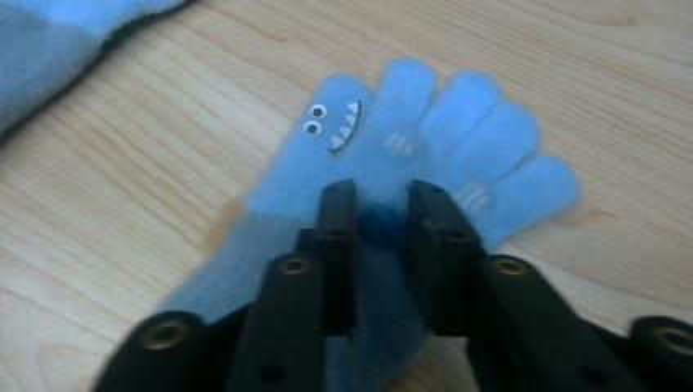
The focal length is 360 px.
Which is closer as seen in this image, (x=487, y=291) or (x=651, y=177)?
(x=487, y=291)

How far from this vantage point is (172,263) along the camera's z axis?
109 mm

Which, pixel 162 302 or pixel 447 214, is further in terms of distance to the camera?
pixel 162 302

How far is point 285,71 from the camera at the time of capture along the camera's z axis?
138 millimetres

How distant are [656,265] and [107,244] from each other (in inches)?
6.89

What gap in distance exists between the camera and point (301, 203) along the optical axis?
0.118 meters

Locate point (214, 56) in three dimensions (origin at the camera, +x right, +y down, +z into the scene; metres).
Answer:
(-0.052, -0.055, 0.140)

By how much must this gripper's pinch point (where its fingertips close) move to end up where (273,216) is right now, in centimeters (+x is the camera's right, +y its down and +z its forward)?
(-3.2, 0.0, 0.3)

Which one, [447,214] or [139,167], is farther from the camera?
[139,167]

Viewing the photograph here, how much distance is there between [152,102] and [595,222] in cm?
16.2

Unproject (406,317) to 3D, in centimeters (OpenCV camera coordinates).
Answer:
(1.5, 3.0, 8.8)

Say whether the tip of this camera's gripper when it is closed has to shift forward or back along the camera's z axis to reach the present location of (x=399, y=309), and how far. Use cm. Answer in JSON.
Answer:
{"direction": "back", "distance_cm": 2.4}

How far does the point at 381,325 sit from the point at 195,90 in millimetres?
108

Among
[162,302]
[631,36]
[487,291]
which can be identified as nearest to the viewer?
[487,291]

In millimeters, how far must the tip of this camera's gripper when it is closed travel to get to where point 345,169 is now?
19

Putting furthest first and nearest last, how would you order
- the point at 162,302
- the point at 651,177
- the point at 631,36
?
1. the point at 631,36
2. the point at 651,177
3. the point at 162,302

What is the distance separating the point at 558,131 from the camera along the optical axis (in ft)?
0.432

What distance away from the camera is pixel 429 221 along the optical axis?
0.262 feet

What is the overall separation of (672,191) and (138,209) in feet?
0.598

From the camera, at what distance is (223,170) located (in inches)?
4.78

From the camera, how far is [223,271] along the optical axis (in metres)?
0.108

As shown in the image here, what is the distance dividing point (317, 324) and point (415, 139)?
72 mm

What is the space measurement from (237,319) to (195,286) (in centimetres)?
4.9

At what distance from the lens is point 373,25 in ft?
0.489

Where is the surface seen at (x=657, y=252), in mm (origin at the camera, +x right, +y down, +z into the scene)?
(102, 19, 115)

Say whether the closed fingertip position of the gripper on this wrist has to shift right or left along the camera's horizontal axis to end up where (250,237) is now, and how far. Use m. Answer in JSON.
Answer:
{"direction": "left", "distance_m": 0.039}

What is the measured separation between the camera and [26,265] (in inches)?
4.23
